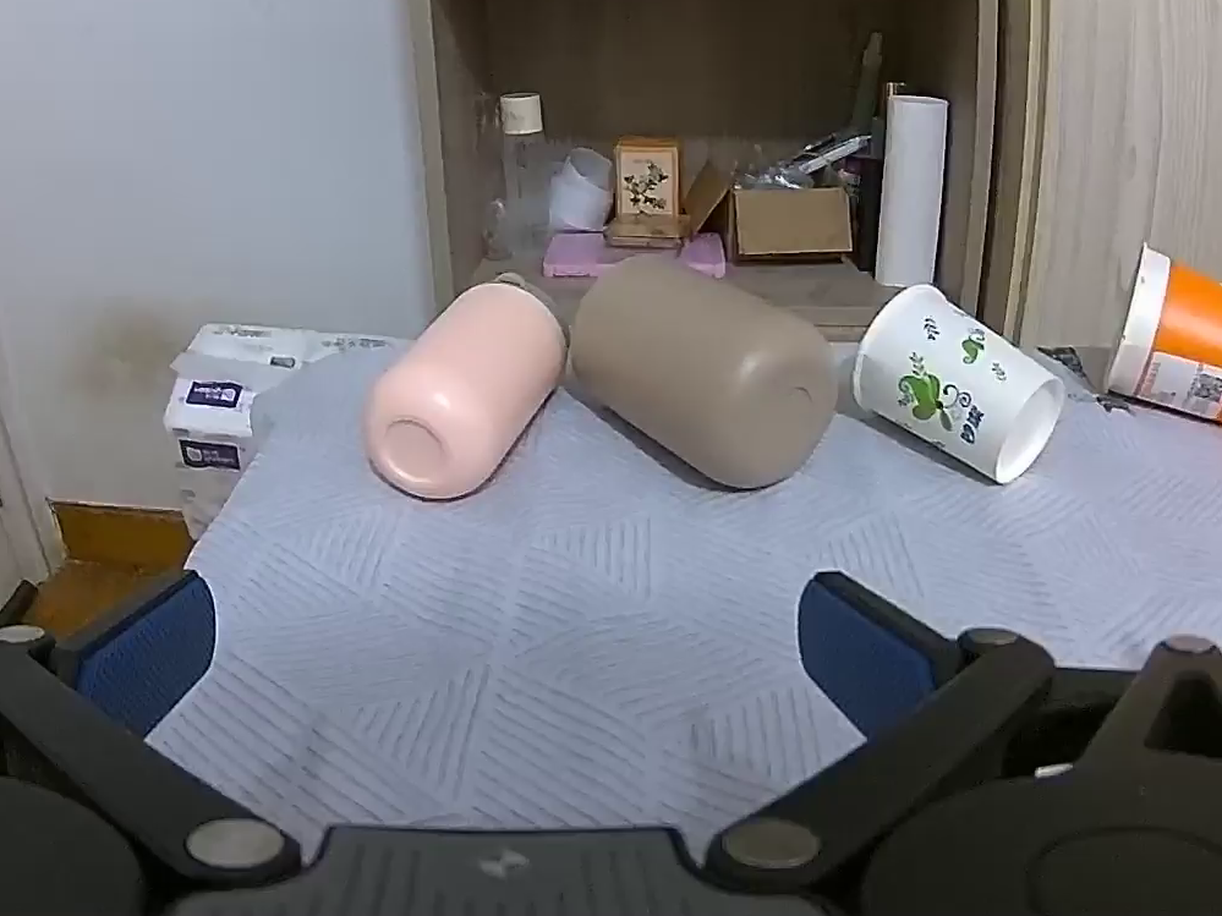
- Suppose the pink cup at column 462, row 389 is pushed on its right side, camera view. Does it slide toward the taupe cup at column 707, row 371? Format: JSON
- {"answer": "no"}
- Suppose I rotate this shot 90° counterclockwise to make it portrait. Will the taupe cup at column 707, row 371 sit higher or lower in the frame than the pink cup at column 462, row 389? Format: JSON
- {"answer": "higher"}
